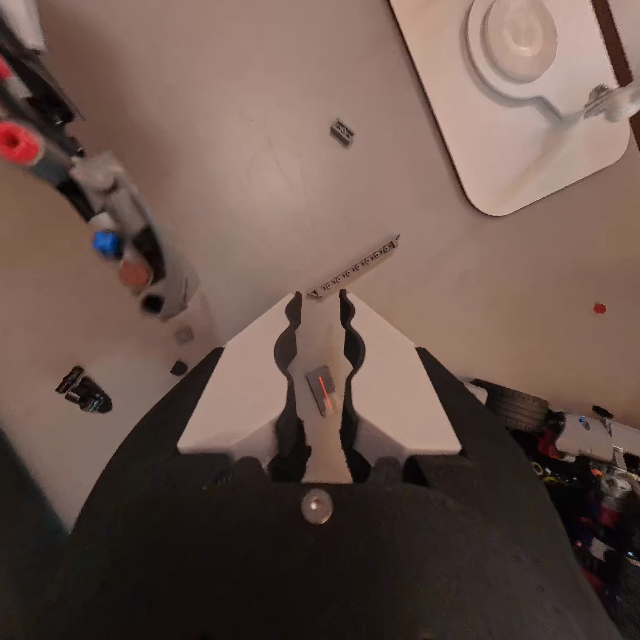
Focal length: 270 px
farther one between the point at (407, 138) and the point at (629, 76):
The point at (629, 76)
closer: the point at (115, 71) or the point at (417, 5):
The point at (115, 71)
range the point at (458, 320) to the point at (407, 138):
138 mm
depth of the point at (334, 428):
187 mm
